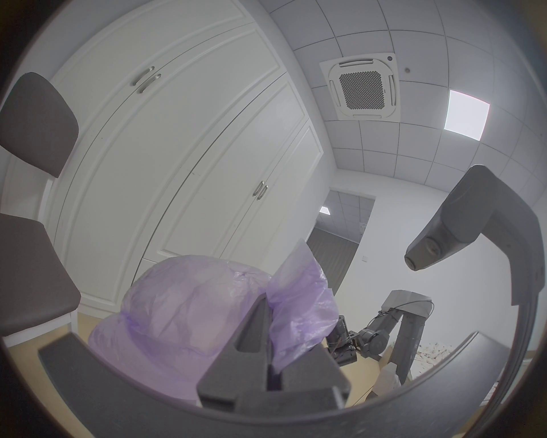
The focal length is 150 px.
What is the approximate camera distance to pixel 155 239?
0.54m

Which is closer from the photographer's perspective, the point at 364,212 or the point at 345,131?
the point at 345,131

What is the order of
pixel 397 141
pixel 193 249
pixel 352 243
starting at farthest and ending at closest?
pixel 352 243 → pixel 397 141 → pixel 193 249

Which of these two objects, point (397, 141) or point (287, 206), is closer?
point (287, 206)

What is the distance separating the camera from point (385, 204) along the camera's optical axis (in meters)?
2.12

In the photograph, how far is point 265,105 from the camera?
2.337 ft

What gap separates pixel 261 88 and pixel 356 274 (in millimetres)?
2501

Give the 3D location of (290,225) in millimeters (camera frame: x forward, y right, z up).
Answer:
(2264, 278, -83)

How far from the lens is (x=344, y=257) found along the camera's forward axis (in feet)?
20.08

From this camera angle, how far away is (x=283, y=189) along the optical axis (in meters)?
1.06

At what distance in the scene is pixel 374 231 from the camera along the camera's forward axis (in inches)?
82.58

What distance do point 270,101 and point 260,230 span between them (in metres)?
0.82

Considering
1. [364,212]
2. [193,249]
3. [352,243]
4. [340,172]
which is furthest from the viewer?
[352,243]

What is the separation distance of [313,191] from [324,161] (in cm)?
58.8

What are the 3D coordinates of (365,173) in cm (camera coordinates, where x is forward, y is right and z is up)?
(251.6, 182.0, 91.2)

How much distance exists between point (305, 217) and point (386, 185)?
1596mm

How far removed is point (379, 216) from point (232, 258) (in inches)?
93.75

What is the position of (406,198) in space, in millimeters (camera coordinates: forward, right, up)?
(1920, 2237, 352)

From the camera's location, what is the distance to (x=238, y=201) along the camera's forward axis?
0.81 metres

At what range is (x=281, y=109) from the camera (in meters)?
0.79

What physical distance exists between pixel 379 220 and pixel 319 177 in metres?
1.26

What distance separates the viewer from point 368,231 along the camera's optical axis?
2.15 metres

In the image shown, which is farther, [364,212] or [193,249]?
[364,212]
